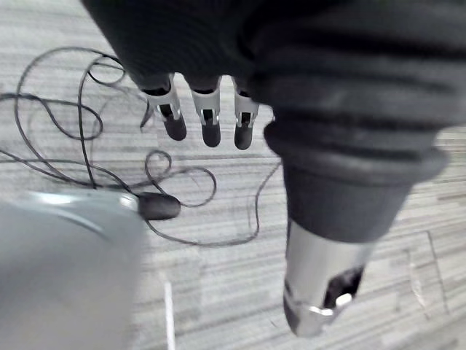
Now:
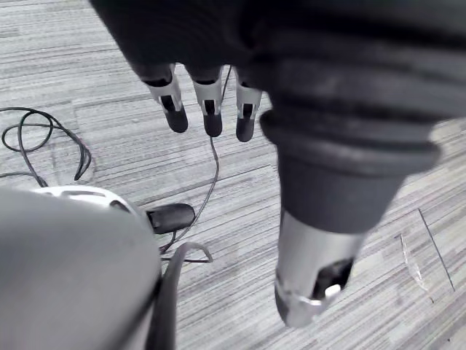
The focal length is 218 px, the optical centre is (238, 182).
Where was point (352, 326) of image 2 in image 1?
[352, 318]
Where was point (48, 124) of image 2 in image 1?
hidden
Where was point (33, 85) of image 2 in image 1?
hidden
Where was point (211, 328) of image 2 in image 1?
[233, 281]
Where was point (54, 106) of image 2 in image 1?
hidden
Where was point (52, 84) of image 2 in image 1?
hidden
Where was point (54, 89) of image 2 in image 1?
hidden
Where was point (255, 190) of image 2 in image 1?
hidden
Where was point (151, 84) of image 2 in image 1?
on the gripper
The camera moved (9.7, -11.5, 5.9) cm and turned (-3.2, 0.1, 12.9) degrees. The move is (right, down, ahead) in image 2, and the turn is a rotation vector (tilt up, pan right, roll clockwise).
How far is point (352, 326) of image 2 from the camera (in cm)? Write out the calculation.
In image 1: (352, 318)
Lens distortion: small
With the camera's turn undone = (352, 318) rotated by (3.2, -0.1, -12.9) degrees = (374, 274)
Shift in y = 274 − 326 = -52 px
Pixels from centre = 274 − 182 = 92 px
Depth = (focal length × move down − pixels from centre × move ahead) / shift = (218 × (-11.5) − 92 × 5.9) / (-52) = (-2507 − 542.8) / (-52) = -3049.8 / (-52) = 58.7 cm
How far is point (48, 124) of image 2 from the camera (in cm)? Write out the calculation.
In image 1: hidden, so can't triangulate
Estimated depth ≈ 47.5 cm
